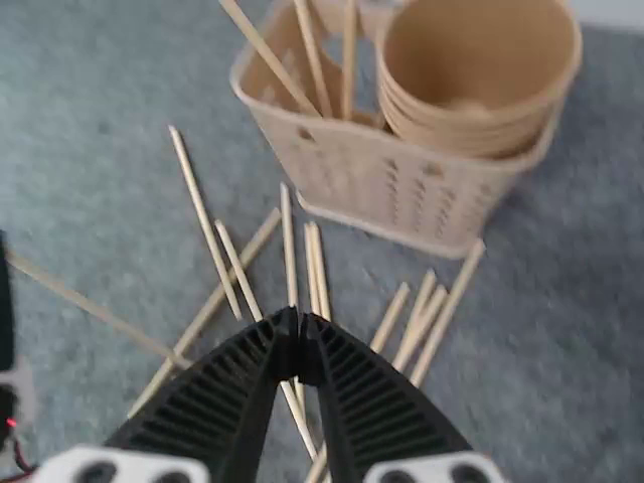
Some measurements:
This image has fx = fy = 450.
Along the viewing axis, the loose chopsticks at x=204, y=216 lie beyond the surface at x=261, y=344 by 27 centimeters.
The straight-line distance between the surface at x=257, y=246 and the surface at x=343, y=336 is 26 centimeters.
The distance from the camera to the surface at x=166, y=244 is 38 centimeters.
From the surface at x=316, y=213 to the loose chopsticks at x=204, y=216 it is 9 centimeters.
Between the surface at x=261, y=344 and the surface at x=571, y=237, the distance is 29 centimeters.
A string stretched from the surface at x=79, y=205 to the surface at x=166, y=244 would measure 10 centimeters.
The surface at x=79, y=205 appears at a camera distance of 40 centimeters.
